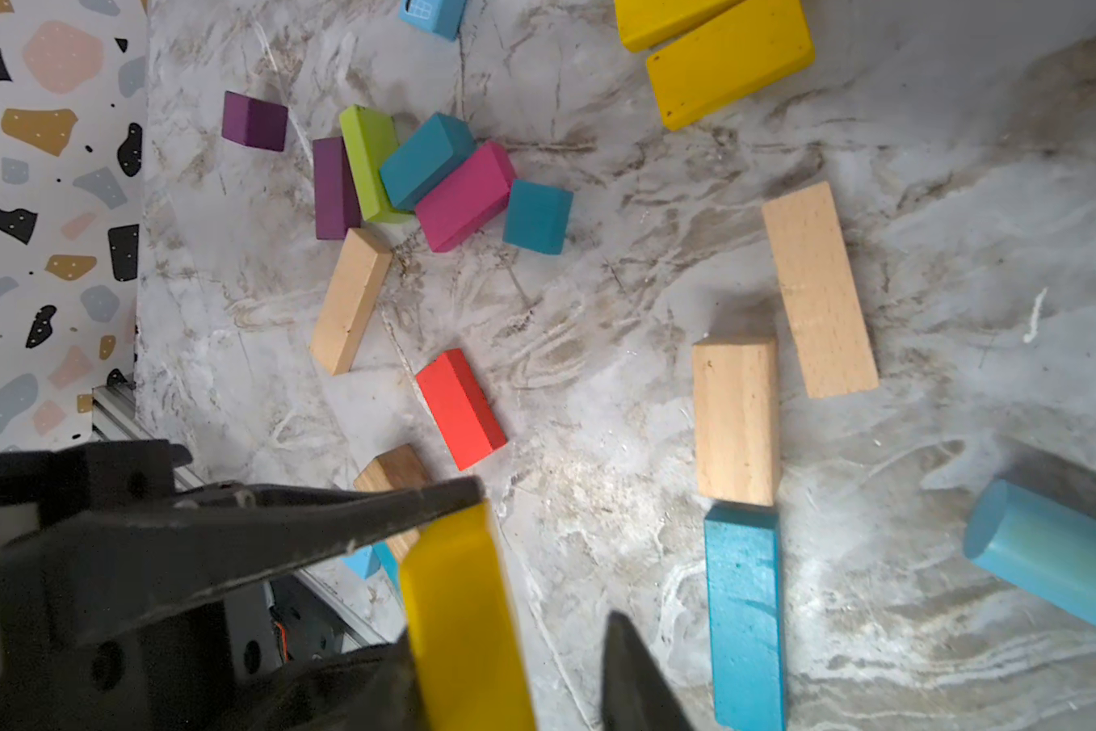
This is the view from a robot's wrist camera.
Advising a photographer using on-camera flash on two matching objects: which risks being underexposed, the pink block located at (468, 199) or the small yellow block located at (468, 663)?
Answer:
the pink block
Of the statements the small yellow block located at (468, 663) is nearer or the pink block located at (468, 199) is nearer, regarding closeness to the lens, which one is an error?
Answer:
the pink block is nearer
